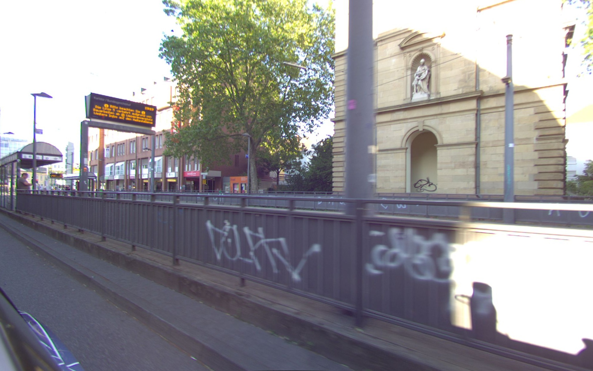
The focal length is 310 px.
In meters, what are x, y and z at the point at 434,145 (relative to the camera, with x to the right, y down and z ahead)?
(9.60, -2.56, 20.80)

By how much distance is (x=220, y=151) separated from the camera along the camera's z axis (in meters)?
31.3

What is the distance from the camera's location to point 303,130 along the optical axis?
2918 centimetres

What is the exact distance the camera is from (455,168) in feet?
54.8

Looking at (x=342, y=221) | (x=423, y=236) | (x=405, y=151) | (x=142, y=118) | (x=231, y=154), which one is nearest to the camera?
(x=142, y=118)

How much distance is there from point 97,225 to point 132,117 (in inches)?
128

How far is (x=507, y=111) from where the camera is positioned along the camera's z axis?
15452 mm

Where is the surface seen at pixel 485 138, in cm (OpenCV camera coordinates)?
(1008, -235, 1607)

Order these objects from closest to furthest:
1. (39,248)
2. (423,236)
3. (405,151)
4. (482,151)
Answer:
(39,248)
(423,236)
(482,151)
(405,151)

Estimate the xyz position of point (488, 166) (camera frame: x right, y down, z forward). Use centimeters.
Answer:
(1017, -90, 1598)

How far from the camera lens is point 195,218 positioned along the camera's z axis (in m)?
14.9

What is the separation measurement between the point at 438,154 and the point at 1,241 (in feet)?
61.8

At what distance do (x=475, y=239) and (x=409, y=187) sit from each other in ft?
34.4

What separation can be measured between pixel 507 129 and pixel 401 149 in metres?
5.27

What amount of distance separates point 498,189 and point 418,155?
21.3 ft

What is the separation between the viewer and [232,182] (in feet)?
133

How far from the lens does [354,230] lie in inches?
417

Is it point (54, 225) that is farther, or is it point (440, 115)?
point (440, 115)

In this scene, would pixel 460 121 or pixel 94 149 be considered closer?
pixel 460 121

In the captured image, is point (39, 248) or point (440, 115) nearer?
point (39, 248)

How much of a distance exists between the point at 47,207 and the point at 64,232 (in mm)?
2465

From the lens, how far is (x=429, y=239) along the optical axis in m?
8.62

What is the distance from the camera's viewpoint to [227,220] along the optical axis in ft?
45.4
